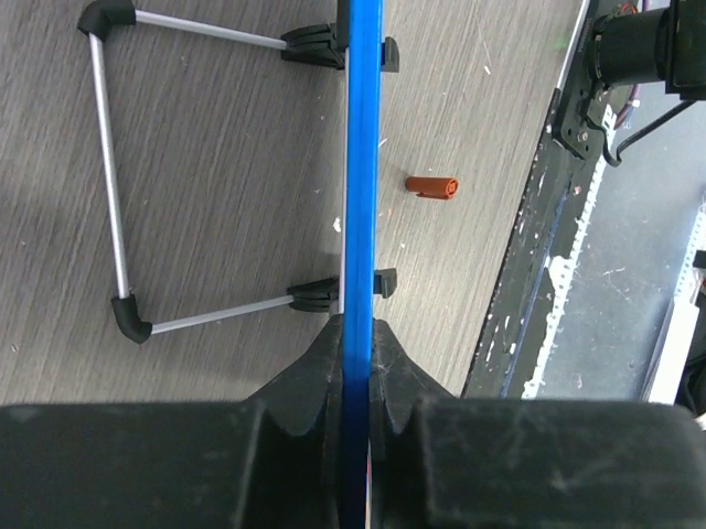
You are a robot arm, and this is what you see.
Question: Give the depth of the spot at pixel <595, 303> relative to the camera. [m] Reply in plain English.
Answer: The distance from the camera to the spot at pixel <595, 303> is 0.57 m.

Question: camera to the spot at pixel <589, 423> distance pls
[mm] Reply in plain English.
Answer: Along the camera's viewing axis, the spot at pixel <589, 423> is 34 mm out.

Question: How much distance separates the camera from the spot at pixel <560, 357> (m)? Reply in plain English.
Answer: The spot at pixel <560, 357> has a depth from the camera of 0.54 m.

